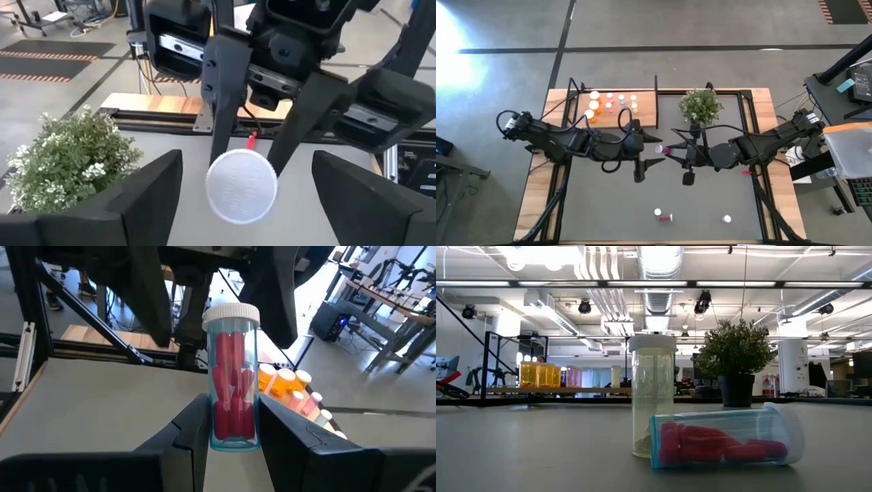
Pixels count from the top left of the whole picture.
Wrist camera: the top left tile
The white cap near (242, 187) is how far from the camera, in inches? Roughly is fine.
About 4 in.
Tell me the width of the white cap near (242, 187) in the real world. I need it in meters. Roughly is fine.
0.03 m
